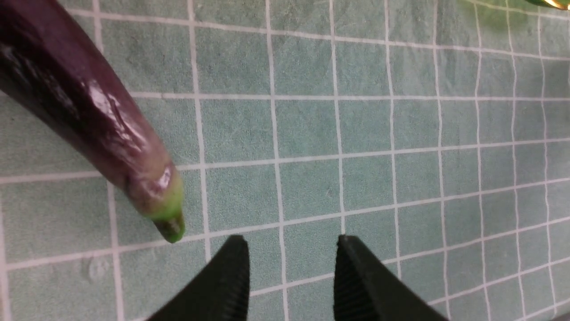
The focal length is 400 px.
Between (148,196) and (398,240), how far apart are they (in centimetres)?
19.0

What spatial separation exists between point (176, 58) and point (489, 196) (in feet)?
0.942

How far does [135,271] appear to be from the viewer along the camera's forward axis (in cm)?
20.9

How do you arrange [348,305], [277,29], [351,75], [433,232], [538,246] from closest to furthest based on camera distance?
1. [348,305]
2. [277,29]
3. [351,75]
4. [433,232]
5. [538,246]

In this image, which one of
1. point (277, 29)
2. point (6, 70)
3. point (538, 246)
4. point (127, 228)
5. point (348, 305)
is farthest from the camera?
point (538, 246)

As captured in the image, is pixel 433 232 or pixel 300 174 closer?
pixel 300 174

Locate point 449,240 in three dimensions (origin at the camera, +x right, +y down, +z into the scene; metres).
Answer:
(0.131, 0.060, 0.325)

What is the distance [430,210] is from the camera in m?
0.316

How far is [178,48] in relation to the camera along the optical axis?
0.220 meters

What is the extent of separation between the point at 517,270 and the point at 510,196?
6.7 centimetres

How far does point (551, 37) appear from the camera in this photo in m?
0.412

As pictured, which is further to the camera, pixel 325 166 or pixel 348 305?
pixel 325 166

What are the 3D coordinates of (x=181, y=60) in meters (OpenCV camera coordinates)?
(-0.057, -0.058, 0.221)

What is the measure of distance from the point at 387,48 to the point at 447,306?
8.11 inches

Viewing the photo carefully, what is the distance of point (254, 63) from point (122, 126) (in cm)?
9.4

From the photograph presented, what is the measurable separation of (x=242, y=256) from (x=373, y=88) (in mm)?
217

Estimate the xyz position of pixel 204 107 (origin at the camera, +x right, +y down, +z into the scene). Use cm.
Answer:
(-4.6, -3.3, 22.7)

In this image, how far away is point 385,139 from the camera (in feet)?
0.964

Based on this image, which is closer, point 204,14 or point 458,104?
point 204,14

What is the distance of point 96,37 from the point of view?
200mm

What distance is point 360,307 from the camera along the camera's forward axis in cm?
8.9

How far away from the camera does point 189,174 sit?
0.222 metres

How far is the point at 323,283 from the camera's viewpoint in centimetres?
26.4
